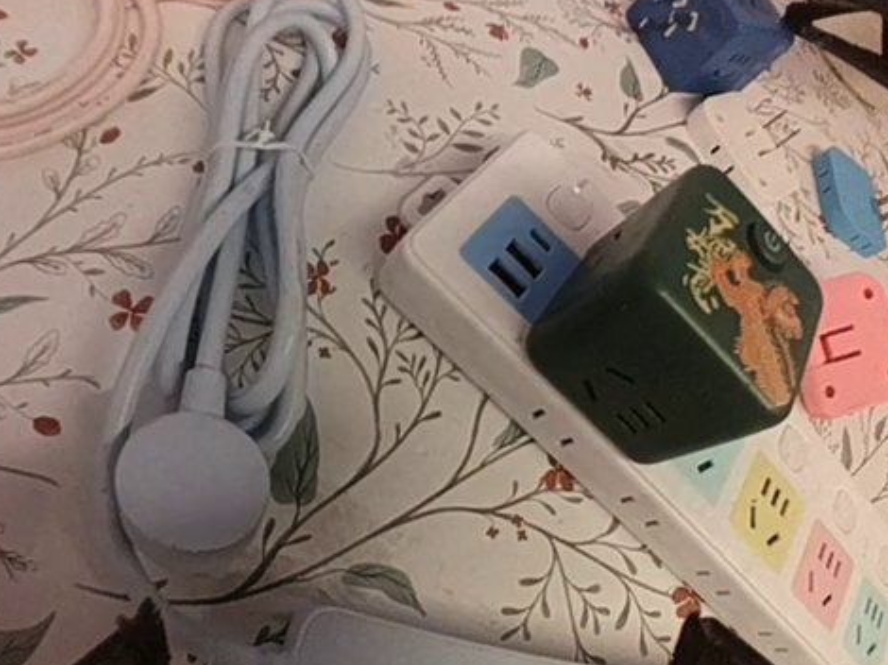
As seen from the camera, a string stretched from the power strip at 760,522 to the gripper would run in which direction, left or right? -> left
Would rotating the camera to the left push the power strip further from the centre of view? -> yes
Say someone nudges the dark green cube socket at 681,329 straight away from the middle of the picture. Would it slide right or left? -> right
